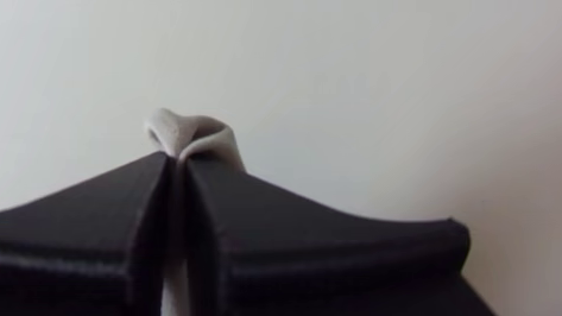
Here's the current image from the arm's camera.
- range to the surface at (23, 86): 361 mm
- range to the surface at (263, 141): 388 mm
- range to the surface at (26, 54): 346 mm
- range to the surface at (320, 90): 367 mm
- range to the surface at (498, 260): 466 mm
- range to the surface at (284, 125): 381 mm
